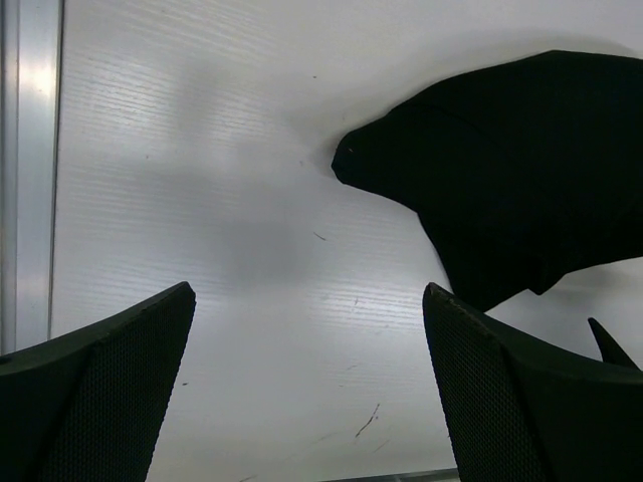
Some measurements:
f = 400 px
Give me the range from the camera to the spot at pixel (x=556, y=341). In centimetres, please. 42.4 cm.
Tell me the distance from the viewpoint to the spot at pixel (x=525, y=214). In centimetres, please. Depth: 35.2 cm.
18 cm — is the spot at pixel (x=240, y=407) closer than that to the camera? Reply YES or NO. NO
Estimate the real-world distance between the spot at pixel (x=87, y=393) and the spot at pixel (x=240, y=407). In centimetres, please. Roughly 26.8 cm.
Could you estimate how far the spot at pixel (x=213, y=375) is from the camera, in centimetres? It's about 31.2 cm away.
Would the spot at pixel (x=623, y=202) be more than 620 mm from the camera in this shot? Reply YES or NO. NO
